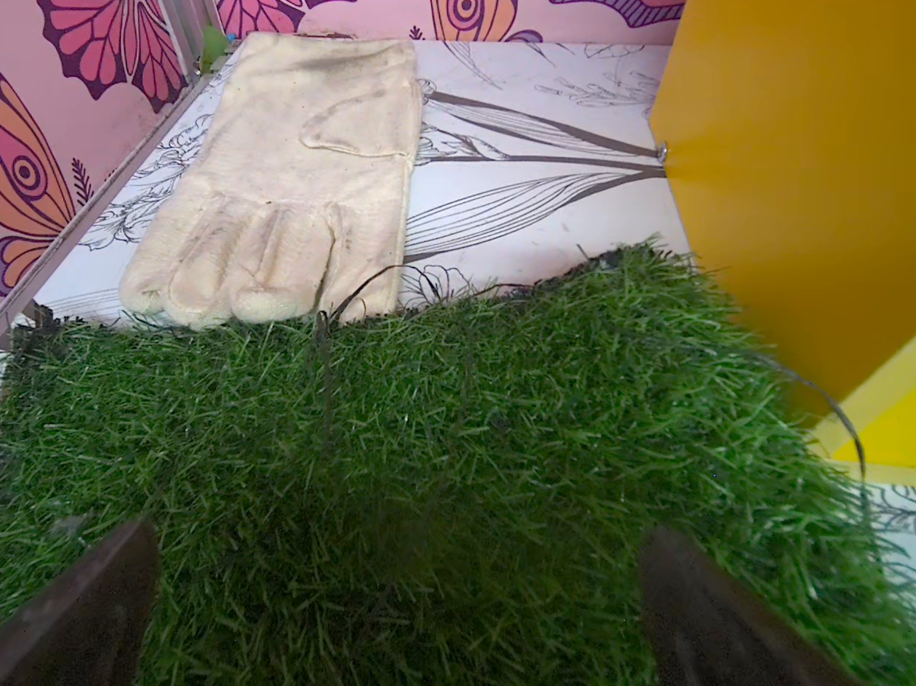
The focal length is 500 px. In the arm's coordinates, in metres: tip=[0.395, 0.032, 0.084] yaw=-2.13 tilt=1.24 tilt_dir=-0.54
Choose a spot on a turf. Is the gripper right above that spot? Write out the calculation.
Turf: pixel (404, 484)
Going straight down, the gripper lands at: (403, 618)
Error right in the image ~ 0.001 m
Error up in the image ~ 0.032 m
Image right, in the arm's axes = (cos(yaw), sin(yaw)) = (cos(-2.13), sin(-2.13)) = (-0.531, -0.848)
Image up, in the arm's axes = (-sin(yaw), cos(yaw)) = (0.848, -0.531)
Move = error right * image right + error up * image up = 0.001 * (-0.531, -0.848) + 0.032 * (0.848, -0.531) = (0.027, -0.018) m
Target = tip + move = (0.395, 0.032) + (0.027, -0.018) = (0.422, 0.014) m
Distance to move = sqrt(0.027**2 + (-0.018)**2) = 0.032 m
Lined up (within 0.02 m)? 0.032 >= 0.02, so no
